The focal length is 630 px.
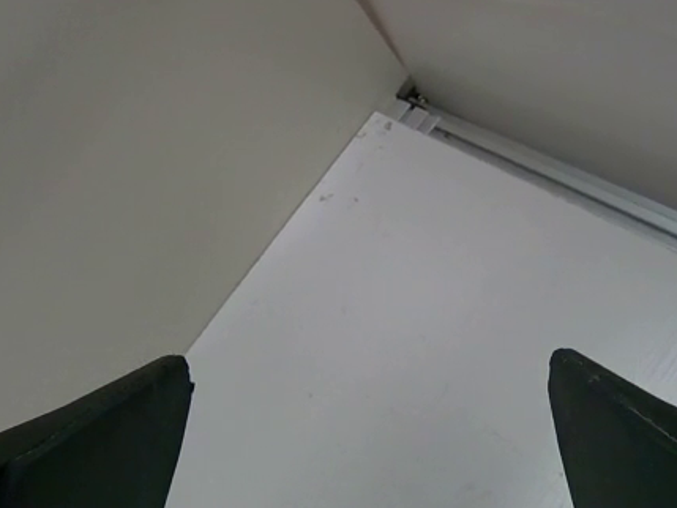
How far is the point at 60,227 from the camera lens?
0.530 m

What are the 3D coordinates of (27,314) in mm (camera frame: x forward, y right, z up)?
(545, -262, -52)

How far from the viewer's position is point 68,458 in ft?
0.317

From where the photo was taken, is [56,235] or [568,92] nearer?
[568,92]

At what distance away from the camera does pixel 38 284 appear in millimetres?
540

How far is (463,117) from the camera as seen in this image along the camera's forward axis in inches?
26.12

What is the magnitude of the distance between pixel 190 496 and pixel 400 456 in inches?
8.74

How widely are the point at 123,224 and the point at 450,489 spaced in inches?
13.90

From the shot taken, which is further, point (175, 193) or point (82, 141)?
point (175, 193)

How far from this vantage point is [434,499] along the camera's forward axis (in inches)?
17.68

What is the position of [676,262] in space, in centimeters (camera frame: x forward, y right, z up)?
(42.8, 24.2, -0.6)

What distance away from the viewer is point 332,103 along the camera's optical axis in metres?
0.634

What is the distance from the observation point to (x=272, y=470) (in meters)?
0.543

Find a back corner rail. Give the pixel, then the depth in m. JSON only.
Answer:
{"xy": [673, 226], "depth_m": 0.449}

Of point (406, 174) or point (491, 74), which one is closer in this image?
point (491, 74)

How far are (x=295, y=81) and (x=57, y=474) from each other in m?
0.541

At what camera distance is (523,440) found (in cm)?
43.2

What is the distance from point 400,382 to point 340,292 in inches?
4.63
